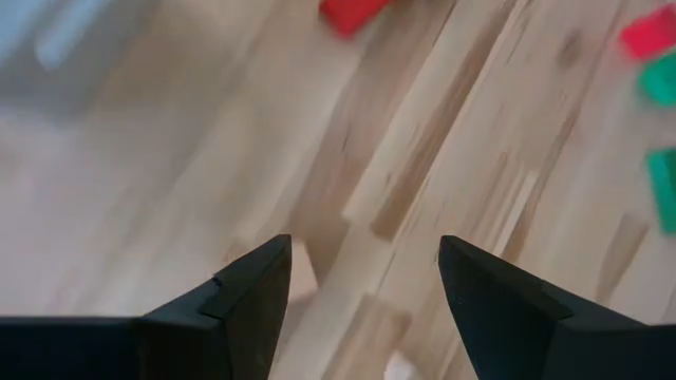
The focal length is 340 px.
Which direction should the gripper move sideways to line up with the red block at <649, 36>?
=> right
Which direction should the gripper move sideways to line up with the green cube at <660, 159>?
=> right
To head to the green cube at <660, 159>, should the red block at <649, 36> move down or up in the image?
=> down
